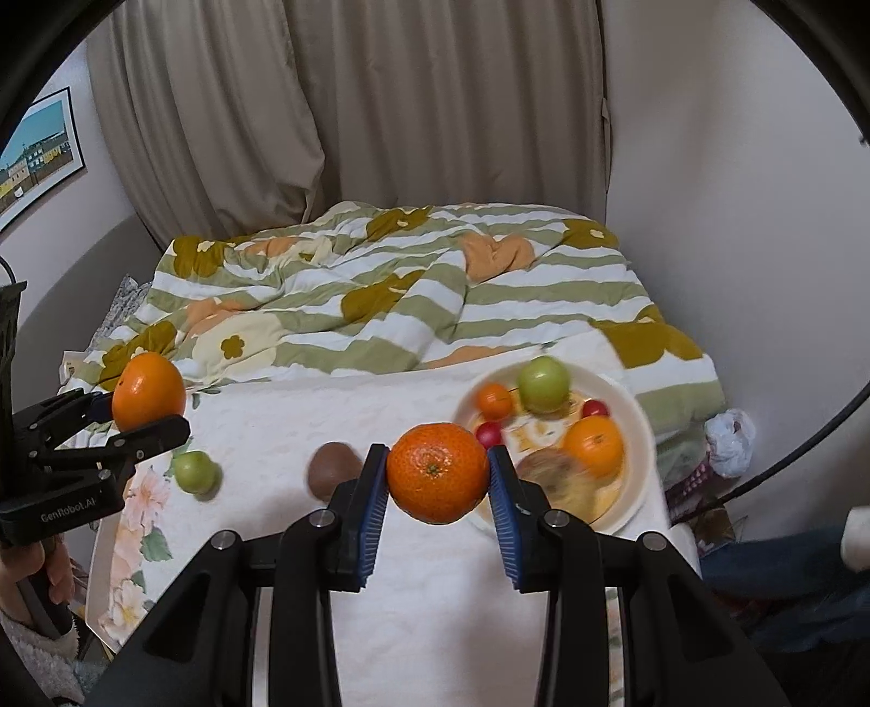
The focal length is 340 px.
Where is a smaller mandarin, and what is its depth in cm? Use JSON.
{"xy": [438, 472], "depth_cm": 10.0}
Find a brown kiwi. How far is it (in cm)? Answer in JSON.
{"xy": [329, 466], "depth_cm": 28.1}
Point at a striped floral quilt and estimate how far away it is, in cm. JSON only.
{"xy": [381, 294], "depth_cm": 76.4}
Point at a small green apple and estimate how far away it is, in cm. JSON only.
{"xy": [194, 471], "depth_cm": 28.1}
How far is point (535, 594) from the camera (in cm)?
22.2
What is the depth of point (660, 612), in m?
0.041
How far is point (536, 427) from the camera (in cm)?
32.4
